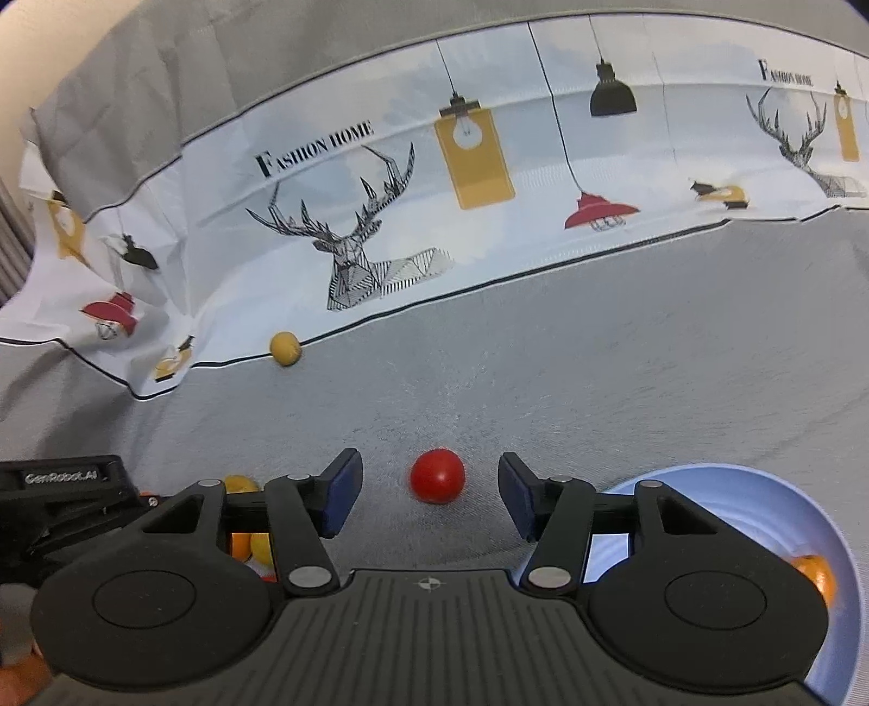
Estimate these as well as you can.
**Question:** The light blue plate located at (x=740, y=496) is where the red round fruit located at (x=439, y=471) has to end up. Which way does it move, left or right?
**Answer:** Right.

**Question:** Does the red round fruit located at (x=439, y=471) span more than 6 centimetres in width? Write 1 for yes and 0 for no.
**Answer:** 0

